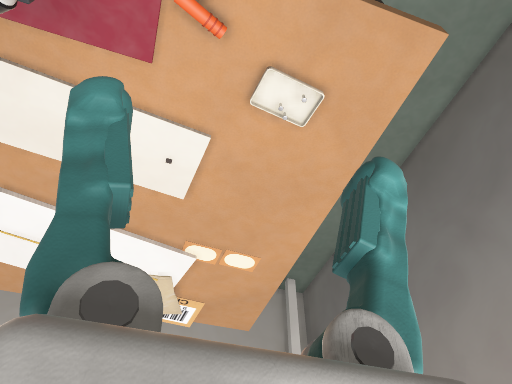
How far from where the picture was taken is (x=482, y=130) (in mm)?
1454

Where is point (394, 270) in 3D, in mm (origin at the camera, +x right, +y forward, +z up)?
(35, 93, -20)

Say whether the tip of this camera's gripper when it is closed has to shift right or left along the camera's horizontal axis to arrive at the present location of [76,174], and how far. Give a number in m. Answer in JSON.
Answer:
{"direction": "left", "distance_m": 0.037}

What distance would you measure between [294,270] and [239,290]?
1.189m

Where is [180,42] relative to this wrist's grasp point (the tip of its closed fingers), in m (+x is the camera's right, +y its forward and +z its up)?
(-0.158, 0.669, 0.303)

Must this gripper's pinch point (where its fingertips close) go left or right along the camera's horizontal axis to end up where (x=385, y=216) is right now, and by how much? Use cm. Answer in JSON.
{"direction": "right", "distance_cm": 4.0}

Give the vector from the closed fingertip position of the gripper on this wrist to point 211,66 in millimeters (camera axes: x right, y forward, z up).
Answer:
(-96, 705, 264)

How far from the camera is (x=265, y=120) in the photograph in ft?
3.021

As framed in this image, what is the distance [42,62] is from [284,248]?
86.5cm

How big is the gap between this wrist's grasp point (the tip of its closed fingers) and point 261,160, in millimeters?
887

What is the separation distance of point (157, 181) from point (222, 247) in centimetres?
35.0

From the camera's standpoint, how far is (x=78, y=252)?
6.9 cm

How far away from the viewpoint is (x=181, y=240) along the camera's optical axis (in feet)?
4.069

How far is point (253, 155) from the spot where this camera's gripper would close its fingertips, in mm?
877

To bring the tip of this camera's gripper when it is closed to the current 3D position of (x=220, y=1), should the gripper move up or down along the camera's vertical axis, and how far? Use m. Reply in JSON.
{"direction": "up", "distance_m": 0.362}

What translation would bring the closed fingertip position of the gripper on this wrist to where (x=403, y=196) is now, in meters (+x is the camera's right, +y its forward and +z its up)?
(0.048, -0.008, -0.017)

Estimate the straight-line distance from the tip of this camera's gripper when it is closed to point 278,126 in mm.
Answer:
826

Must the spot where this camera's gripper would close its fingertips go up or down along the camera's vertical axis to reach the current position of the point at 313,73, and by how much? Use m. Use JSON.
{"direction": "up", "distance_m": 0.251}

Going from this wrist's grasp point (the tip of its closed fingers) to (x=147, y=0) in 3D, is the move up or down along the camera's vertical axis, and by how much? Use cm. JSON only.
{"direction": "up", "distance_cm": 36.0}

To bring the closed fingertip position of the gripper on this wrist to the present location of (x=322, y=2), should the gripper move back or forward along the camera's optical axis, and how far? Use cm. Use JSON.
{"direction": "forward", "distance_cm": 61.3}
